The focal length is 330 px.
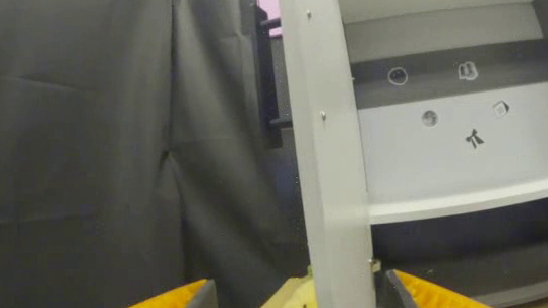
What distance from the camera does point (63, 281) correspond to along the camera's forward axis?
0.740 m

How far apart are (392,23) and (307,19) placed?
54.2 centimetres

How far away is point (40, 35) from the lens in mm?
771

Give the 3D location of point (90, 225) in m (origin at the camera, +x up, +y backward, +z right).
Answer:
(-0.252, -0.837, -0.539)

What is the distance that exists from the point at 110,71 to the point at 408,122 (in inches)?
37.78

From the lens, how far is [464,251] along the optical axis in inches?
23.65

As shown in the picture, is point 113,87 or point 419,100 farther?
point 113,87

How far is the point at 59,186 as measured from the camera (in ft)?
2.628

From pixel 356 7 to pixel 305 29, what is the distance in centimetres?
50.9

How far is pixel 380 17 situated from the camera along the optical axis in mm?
707

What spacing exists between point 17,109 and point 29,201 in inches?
11.60

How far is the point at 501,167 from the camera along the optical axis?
1.855 ft

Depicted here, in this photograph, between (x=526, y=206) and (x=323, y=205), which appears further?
(x=526, y=206)

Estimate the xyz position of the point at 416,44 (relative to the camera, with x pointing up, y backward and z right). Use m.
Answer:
(0.285, -0.665, 0.332)

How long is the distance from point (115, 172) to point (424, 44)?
38.33 inches

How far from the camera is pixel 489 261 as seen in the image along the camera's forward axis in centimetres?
52.5

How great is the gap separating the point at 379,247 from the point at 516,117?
1.462ft

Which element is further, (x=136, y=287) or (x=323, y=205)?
(x=136, y=287)

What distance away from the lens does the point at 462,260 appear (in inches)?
22.49

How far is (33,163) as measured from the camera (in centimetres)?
73.9

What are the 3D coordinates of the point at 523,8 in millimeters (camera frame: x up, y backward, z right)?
(369, -522, 585)

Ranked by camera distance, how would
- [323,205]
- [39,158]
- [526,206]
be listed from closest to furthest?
[323,205] → [526,206] → [39,158]

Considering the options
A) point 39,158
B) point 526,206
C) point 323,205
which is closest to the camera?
point 323,205
